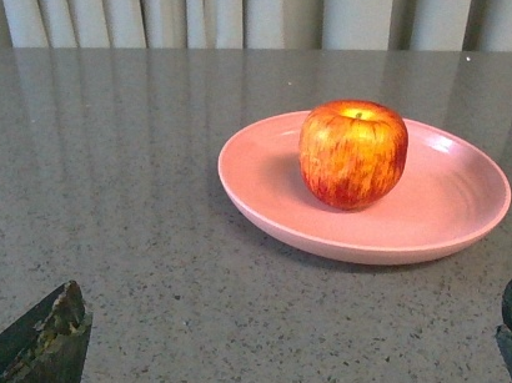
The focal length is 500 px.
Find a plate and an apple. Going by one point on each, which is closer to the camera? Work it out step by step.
Plate: at (440, 215), depth ≈ 32.6 cm
Apple: at (352, 155), depth ≈ 29.5 cm
Depths: 29.5 < 32.6
Closer: apple
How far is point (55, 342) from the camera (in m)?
0.083
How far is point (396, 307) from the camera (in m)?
0.257
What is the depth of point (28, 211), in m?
0.337
